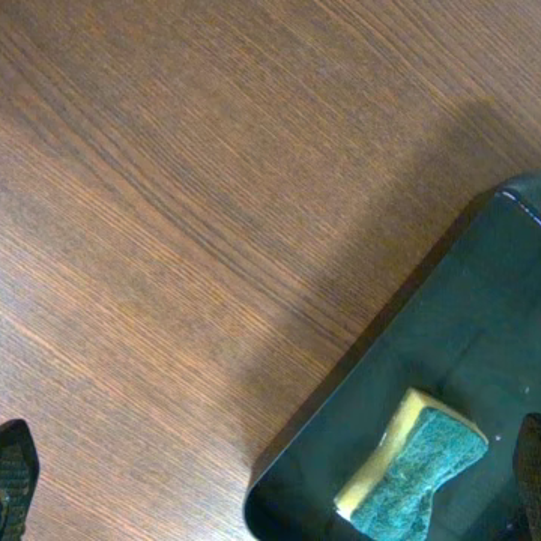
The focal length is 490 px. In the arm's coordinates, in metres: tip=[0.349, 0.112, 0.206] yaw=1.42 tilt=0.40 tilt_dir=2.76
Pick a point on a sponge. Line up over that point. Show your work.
Sponge: pixel (433, 444)
Spot straight below the gripper: (245, 300)
Offset right in the image ≈ 0.114 m
Offset up in the image ≈ -0.086 m
Image right, in the arm's axes = (cos(yaw), sin(yaw)) = (cos(1.42), sin(1.42)) = (0.150, 0.989)
Image up, in the arm's axes = (-sin(yaw), cos(yaw)) = (-0.989, 0.150)
Move = offset right × image right + offset up × image up = 0.114 × (0.150, 0.989) + (-0.086) × (-0.989, 0.150) = (0.102, 0.100) m
Target = tip + move = (0.349, 0.112) + (0.102, 0.100) = (0.451, 0.212) m
Length of the move = √(0.102² + 0.100²) = 0.143 m
Lined up before the move (within 0.02 m)? 0.143 ≥ 0.02, so no
